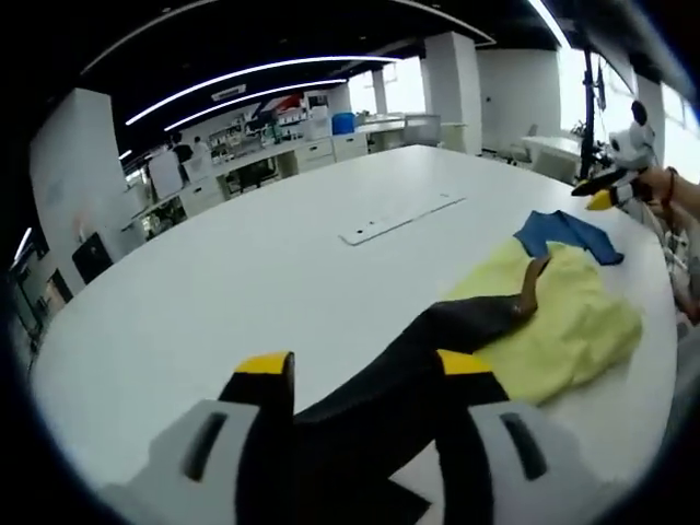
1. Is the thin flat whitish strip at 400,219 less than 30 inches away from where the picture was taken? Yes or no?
yes
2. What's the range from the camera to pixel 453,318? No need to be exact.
20 centimeters
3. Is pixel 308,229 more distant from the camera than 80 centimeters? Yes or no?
no
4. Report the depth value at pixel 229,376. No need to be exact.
20 centimeters
